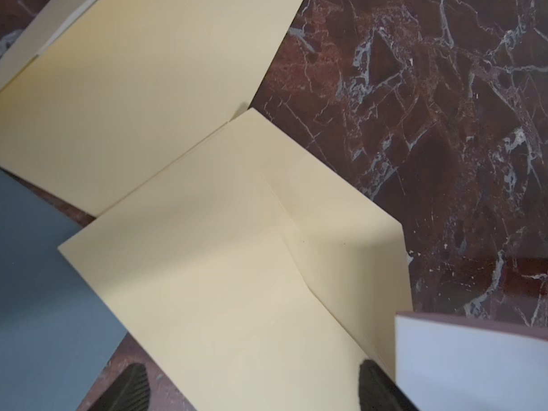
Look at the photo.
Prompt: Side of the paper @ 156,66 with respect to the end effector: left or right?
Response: left

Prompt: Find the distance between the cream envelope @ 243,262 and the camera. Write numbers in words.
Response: seven inches

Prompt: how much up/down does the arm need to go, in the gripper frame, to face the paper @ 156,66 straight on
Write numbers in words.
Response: three inches up

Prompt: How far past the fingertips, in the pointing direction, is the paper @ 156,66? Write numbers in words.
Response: five inches

